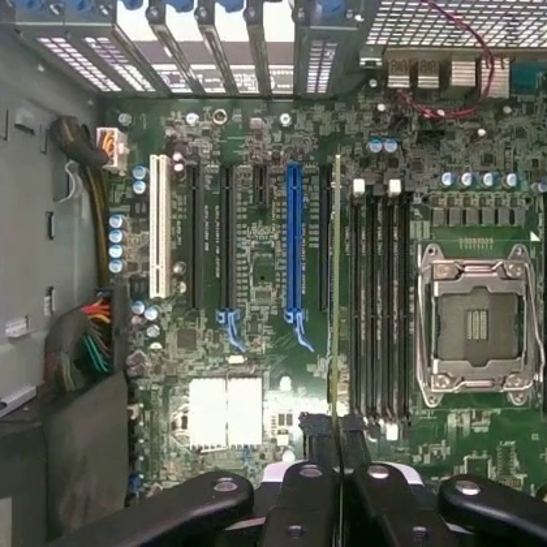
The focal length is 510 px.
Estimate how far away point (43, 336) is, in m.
0.25
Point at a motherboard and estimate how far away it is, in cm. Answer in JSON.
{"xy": [460, 371], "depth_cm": 32.1}
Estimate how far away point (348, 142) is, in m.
0.32
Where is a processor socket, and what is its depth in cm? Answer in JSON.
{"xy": [478, 332], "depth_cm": 32.3}
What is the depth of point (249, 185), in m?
0.32
